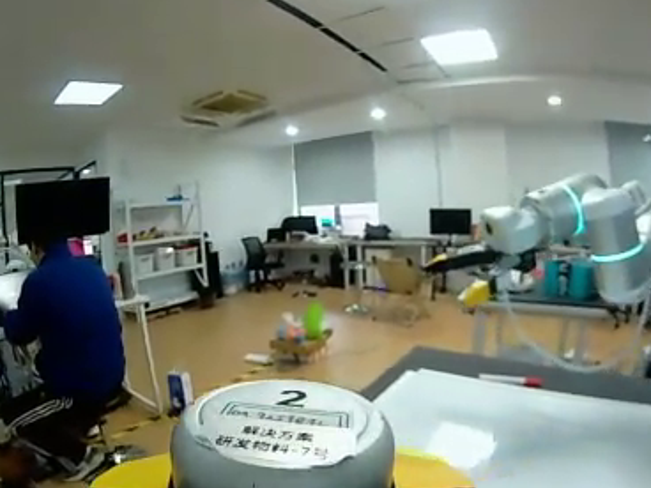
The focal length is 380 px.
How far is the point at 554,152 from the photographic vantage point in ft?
14.21

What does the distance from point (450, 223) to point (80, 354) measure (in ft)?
14.95

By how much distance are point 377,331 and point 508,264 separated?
3.14m

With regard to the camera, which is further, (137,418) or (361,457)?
(137,418)

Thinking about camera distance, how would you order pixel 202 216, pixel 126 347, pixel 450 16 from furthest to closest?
pixel 202 216 > pixel 126 347 > pixel 450 16

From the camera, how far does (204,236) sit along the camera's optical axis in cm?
507.9

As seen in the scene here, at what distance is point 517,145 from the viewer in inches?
181.61

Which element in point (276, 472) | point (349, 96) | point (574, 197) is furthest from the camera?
point (349, 96)

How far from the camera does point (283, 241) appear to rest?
19.493 feet

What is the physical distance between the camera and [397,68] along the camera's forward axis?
3489 mm

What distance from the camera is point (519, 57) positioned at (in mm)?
2933

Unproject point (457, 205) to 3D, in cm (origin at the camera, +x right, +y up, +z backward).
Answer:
(188.5, 57.9, -513.2)

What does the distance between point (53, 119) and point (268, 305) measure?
3.64 metres

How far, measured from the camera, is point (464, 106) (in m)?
4.37

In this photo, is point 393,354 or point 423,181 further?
point 423,181

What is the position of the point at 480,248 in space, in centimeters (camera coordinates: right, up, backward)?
(27.2, -0.1, -62.1)

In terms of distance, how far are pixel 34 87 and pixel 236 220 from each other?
3.65 metres

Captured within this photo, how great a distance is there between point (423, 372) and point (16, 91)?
3.93 metres

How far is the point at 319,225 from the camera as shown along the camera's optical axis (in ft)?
20.18

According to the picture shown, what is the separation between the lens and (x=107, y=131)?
169.20 inches

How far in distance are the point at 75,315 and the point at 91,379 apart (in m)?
0.27

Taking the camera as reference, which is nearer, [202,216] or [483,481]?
[483,481]

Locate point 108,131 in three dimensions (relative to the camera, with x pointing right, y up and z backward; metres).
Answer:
(-2.825, 1.612, -4.265)
